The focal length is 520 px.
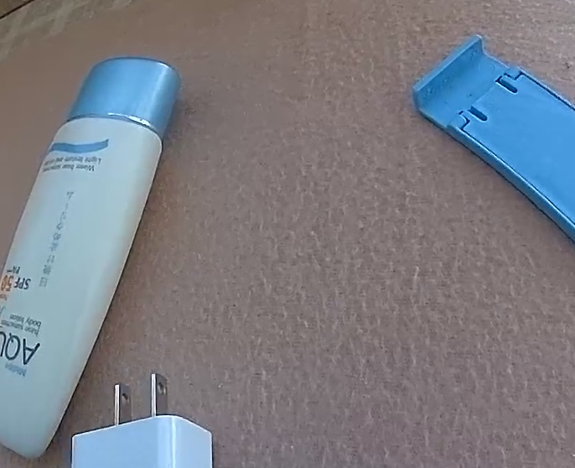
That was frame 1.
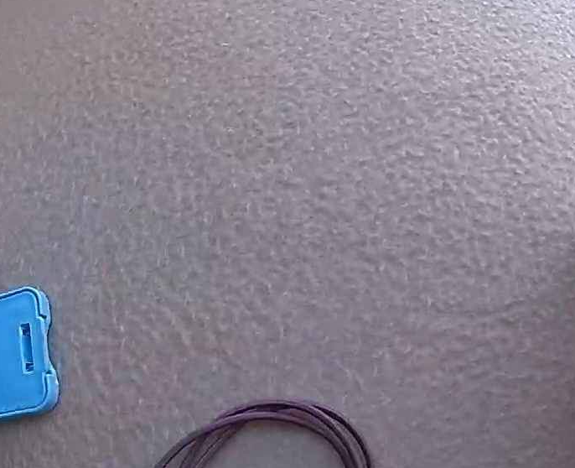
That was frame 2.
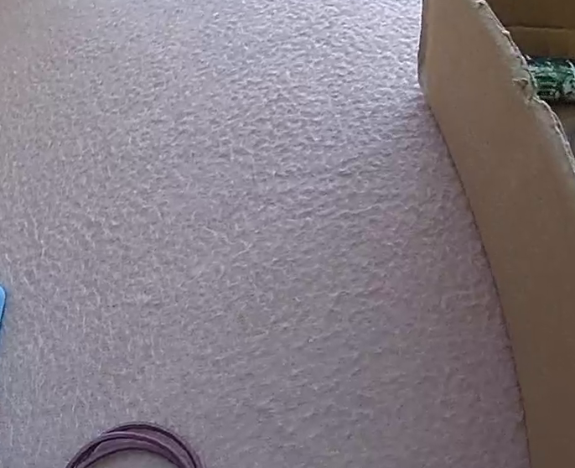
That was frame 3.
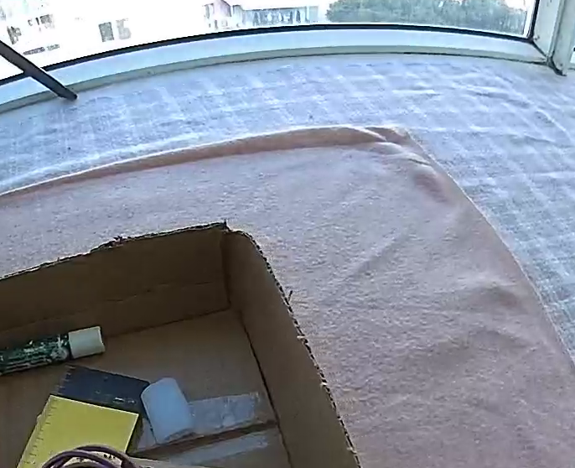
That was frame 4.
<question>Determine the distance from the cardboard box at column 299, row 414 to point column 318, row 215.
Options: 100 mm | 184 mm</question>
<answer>184 mm</answer>
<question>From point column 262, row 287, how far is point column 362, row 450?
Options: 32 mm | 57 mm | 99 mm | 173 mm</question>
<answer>99 mm</answer>
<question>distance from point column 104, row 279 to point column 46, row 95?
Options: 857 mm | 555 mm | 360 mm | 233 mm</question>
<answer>360 mm</answer>
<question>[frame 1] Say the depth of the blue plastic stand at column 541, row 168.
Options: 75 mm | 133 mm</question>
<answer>133 mm</answer>
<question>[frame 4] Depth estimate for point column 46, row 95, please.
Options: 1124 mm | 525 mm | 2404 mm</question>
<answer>525 mm</answer>
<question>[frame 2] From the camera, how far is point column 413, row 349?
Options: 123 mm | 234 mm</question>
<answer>123 mm</answer>
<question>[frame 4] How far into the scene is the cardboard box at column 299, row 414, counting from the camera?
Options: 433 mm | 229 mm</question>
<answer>229 mm</answer>
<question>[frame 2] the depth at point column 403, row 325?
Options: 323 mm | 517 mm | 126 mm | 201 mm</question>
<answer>126 mm</answer>
